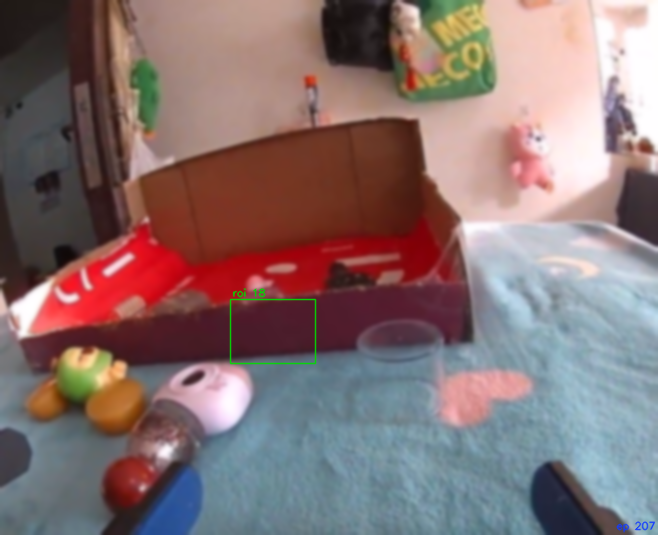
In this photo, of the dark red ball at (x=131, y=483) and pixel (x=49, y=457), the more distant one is pixel (x=49, y=457).
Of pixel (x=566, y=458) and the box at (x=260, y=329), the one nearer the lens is pixel (x=566, y=458).
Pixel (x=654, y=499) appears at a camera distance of 0.086 meters.
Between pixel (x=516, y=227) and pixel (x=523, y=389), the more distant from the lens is pixel (x=516, y=227).
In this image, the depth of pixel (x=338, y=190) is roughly 0.453 meters.
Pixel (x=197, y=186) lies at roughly 0.474 meters from the camera.
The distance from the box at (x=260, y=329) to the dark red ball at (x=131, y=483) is 0.118 meters.
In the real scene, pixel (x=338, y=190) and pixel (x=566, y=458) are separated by 0.378 meters, point to point.
